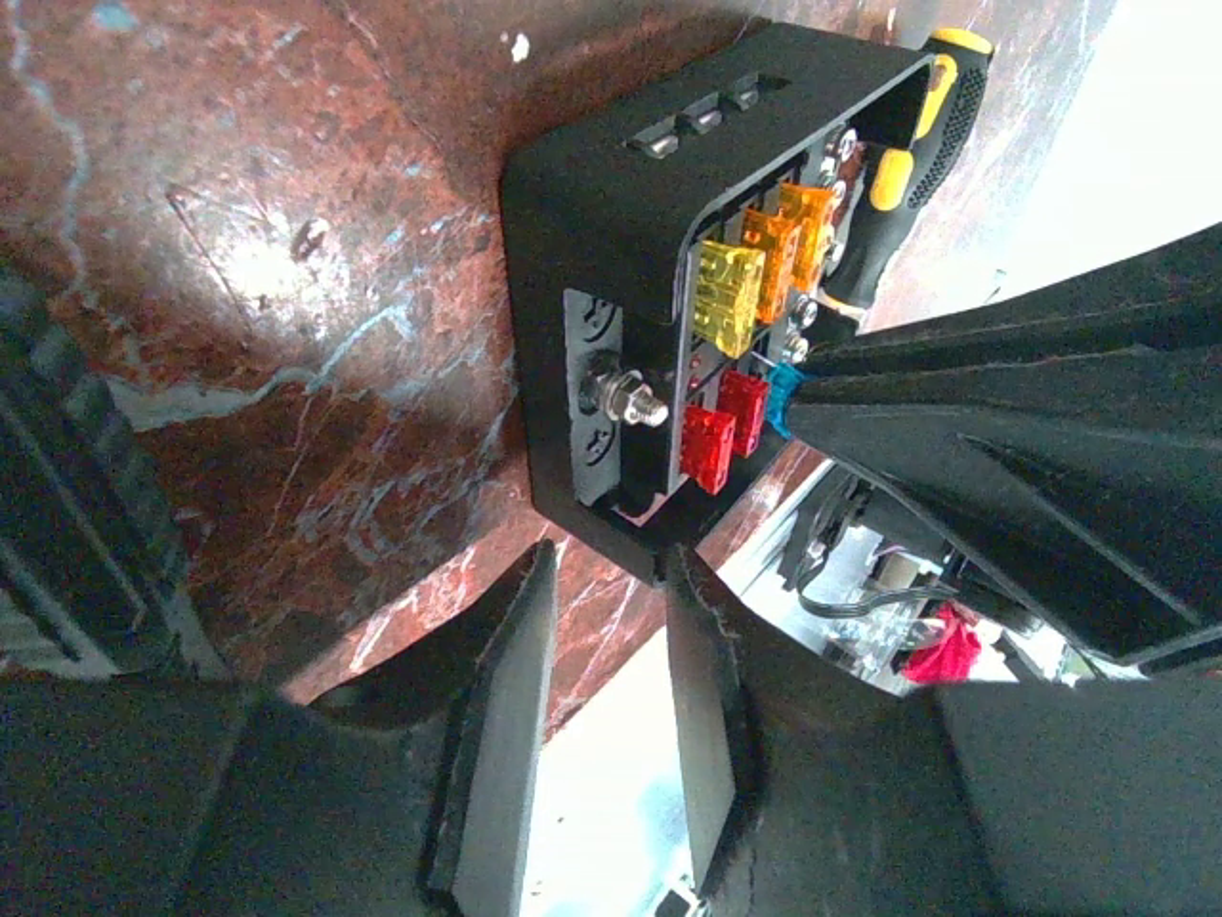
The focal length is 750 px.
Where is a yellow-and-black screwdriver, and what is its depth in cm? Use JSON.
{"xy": [902, 180], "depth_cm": 22.1}
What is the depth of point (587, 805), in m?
0.32
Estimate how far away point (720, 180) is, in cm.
10.3
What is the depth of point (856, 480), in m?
0.43
